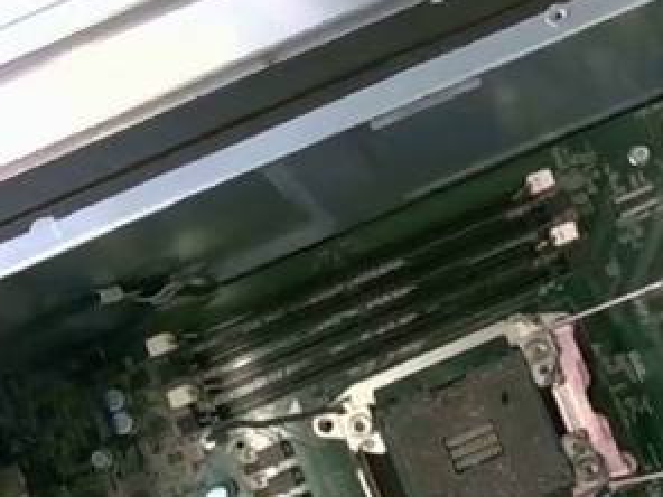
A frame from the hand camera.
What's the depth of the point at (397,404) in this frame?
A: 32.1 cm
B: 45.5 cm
A
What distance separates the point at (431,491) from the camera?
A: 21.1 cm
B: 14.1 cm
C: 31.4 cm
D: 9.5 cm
C
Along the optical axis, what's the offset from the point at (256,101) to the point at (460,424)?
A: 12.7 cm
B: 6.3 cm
A
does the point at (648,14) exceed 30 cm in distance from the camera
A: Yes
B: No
B
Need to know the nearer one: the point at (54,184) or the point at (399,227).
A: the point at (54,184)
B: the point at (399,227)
A
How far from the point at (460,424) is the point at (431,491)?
2.6 cm
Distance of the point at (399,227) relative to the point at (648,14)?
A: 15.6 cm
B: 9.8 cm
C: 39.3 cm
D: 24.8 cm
A
